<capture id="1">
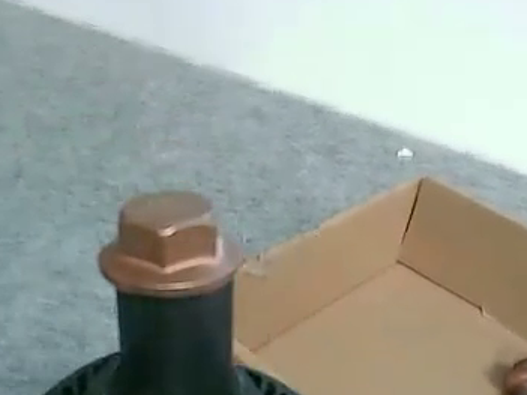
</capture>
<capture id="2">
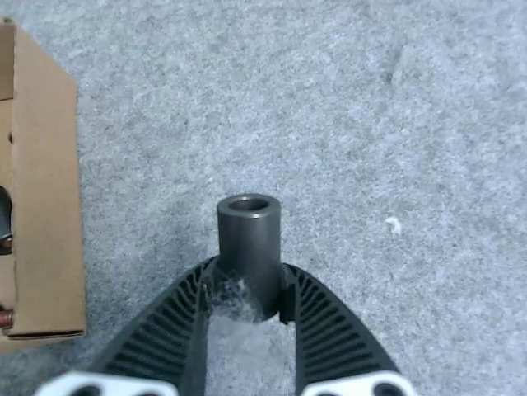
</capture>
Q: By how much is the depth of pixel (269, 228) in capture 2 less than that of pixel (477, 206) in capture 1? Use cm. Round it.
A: 20
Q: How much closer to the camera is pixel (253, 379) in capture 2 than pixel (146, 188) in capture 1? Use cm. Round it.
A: 22
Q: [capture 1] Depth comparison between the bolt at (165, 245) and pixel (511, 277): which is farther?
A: pixel (511, 277)
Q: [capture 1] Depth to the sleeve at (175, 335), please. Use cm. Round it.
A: 9
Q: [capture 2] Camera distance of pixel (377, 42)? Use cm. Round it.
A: 21
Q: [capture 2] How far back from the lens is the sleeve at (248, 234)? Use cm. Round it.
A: 11
